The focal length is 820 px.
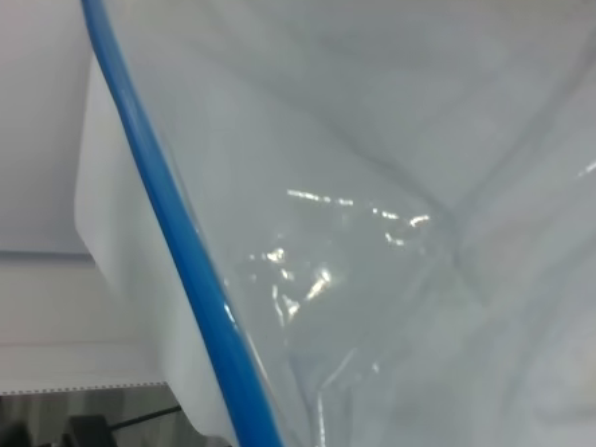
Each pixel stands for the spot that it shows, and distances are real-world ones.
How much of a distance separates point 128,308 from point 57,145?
0.282m

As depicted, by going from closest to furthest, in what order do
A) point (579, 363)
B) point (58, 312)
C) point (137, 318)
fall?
point (579, 363) → point (137, 318) → point (58, 312)

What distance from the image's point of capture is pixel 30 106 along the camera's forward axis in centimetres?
85.4

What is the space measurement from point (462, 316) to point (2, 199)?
2.371 feet

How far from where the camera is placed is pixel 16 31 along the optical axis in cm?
80.5

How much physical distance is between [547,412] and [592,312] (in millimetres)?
38

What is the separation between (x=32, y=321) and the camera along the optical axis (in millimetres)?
1445

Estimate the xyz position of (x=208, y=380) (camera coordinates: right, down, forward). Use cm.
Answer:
(-5.8, 10.1, 52.4)

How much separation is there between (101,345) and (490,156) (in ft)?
4.276

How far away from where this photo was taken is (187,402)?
0.555 meters

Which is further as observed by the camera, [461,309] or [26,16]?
[26,16]

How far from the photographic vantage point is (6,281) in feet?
4.567

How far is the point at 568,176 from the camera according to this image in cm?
28.8

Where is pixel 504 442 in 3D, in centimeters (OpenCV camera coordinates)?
(7.4, 7.9, 29.1)

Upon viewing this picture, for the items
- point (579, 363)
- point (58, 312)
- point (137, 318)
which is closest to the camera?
point (579, 363)

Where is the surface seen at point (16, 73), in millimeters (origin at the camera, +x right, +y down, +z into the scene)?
(-278, -148, 829)

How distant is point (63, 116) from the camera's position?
866 mm

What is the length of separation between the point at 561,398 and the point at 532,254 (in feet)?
0.171

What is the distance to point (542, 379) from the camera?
0.924ft

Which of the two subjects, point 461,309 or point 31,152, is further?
point 31,152

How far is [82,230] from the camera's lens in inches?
31.84

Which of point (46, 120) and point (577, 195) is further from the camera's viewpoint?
point (46, 120)

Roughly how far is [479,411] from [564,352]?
4.2 cm
